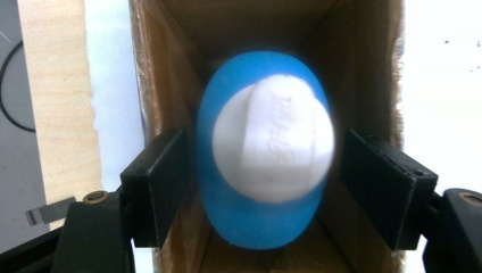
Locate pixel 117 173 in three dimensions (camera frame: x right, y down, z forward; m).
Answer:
(-0.132, 0.040, 0.265)

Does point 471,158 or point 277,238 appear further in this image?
point 471,158

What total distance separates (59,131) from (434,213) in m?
0.330

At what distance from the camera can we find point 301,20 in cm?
14.7

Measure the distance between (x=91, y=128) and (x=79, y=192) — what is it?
0.074 m

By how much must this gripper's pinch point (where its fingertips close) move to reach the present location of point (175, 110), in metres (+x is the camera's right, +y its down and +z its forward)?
(-0.041, -0.019, 0.004)

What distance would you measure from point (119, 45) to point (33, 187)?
94.7 centimetres

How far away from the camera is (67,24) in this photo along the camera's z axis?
0.267 metres

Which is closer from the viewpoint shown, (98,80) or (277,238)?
(277,238)

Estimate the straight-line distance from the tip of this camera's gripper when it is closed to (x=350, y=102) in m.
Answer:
0.052

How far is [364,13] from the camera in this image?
0.347ft

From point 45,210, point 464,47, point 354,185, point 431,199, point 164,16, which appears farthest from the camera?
point 45,210

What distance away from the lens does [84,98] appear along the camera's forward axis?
0.889 ft

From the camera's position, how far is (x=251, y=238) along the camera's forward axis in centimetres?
10.0

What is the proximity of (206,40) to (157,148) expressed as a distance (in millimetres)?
114

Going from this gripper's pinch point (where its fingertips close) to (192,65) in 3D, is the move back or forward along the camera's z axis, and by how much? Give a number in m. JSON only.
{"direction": "forward", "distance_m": 0.051}

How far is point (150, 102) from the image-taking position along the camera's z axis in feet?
0.314

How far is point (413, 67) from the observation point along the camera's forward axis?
9.82 inches

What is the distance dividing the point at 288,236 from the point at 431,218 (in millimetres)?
54

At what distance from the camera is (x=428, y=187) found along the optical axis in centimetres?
6.3

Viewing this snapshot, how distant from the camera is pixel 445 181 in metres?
0.255

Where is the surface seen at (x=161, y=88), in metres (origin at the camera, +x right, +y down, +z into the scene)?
(-0.033, -0.020, 0.103)

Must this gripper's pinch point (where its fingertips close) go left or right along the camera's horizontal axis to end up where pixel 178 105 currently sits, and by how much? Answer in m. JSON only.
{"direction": "left", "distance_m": 0.042}

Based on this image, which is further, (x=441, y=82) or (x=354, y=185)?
(x=441, y=82)

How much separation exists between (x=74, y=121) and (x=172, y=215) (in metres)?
0.257

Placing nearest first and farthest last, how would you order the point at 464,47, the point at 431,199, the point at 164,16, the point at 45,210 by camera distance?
the point at 431,199
the point at 164,16
the point at 464,47
the point at 45,210

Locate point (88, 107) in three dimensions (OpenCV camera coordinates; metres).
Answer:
(-0.167, -0.032, 0.271)
